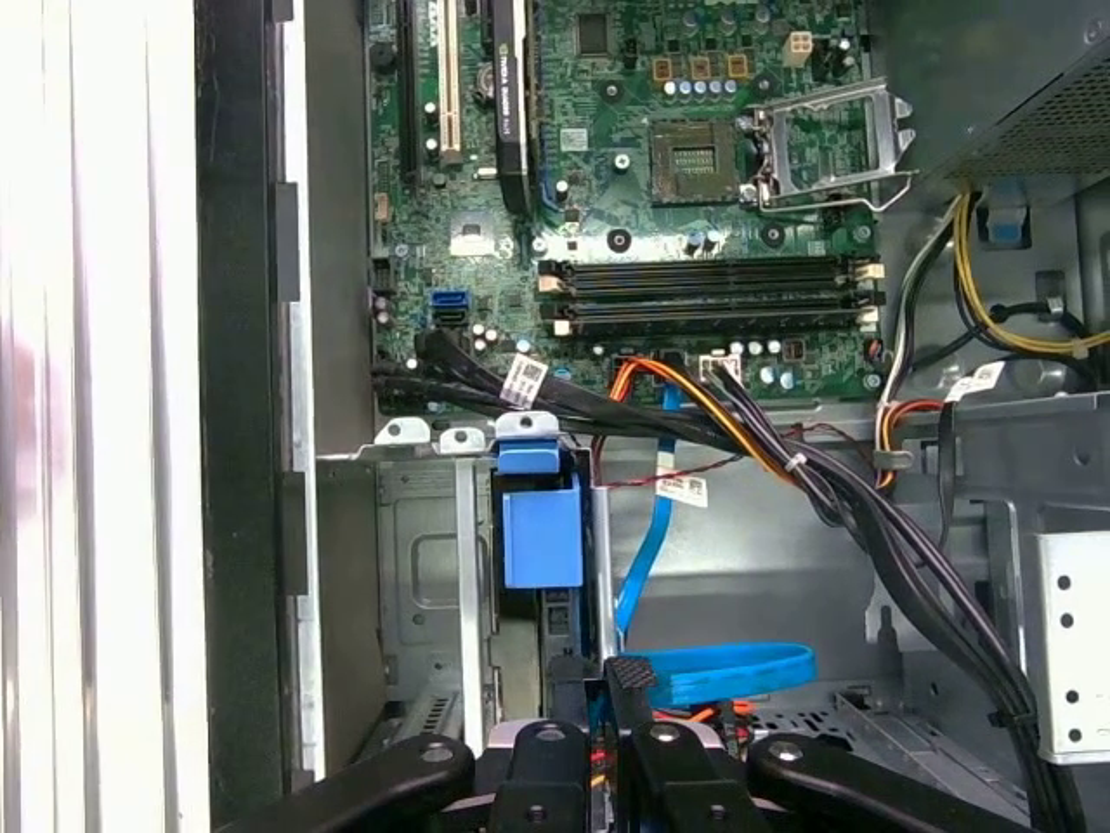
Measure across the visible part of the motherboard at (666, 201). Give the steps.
Real size ≈ 23.5 cm
Endpoints: (372, 201), (868, 201)
Size in the image = 868 - 372 = 496 px
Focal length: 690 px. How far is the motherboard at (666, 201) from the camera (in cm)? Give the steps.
Depth = focal length × real size / size in the image = 690 × 23.5 / 496 = 32.7 cm
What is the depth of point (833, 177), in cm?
32.1
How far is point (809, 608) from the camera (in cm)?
34.2
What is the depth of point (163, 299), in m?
0.352
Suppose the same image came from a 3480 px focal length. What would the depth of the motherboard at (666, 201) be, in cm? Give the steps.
Depth = focal length × real size / size in the image = 3480 × 23.5 / 496 = 164.9 cm
